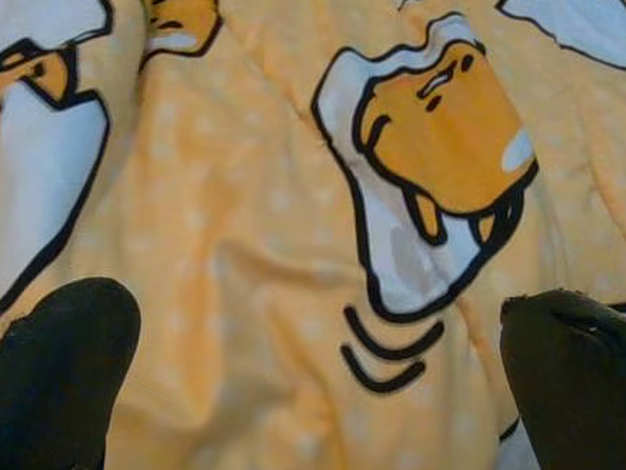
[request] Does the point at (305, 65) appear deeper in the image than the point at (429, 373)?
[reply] Yep.
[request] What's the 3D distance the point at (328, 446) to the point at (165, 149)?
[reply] Approx. 160 mm.
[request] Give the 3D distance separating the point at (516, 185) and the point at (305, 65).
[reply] Approx. 142 mm.
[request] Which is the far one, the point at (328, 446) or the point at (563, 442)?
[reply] The point at (328, 446).
